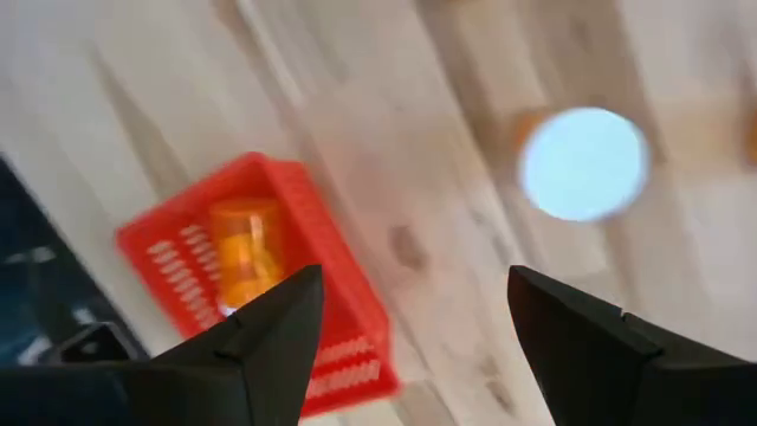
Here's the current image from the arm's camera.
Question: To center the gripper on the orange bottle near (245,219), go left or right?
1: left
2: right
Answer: 1

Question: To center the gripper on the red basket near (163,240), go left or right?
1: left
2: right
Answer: 1

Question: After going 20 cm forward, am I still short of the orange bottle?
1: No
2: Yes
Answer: 1

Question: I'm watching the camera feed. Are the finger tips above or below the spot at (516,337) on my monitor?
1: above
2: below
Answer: 1

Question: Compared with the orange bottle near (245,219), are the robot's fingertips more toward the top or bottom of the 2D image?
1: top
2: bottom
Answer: 2

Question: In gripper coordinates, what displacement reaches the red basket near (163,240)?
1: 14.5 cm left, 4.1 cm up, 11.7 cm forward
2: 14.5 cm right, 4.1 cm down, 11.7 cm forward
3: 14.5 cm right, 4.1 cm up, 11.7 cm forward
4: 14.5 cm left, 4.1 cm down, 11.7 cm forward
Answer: 4

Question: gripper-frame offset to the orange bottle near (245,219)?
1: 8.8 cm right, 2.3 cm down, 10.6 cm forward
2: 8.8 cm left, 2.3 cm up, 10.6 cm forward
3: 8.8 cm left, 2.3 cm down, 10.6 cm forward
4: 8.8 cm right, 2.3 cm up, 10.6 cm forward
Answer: 3

